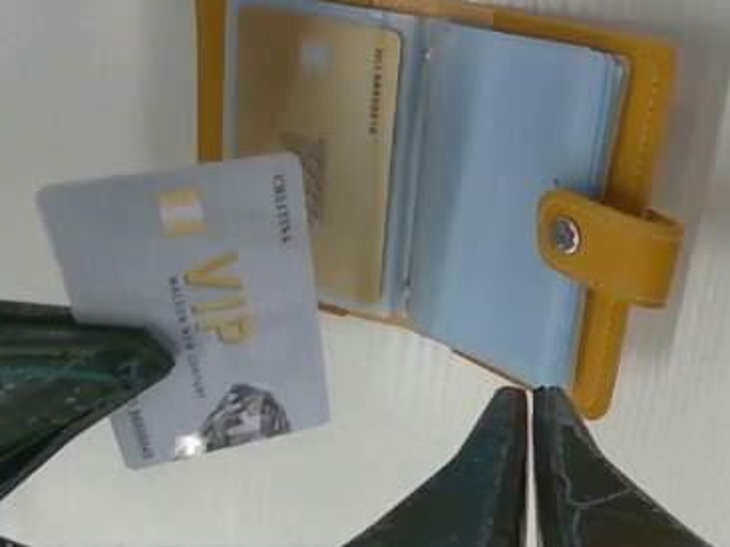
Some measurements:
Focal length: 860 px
The range offset of the spot at pixel (54, 28) beyond the spot at pixel (261, 351) is 98 mm.
The range offset of the spot at pixel (470, 243) beyond the spot at pixel (281, 269) is 36 mm.
The range offset of the spot at pixel (458, 106) beyond the spot at pixel (631, 536) is 164 mm.
The Euclidean distance from the spot at pixel (458, 106) to the spot at pixel (189, 70) measures 102 mm.
From the spot at pixel (261, 351) to the spot at pixel (281, 269) it is 24 mm.
The distance between the camera and the spot at pixel (189, 70) comes out to 300 mm.
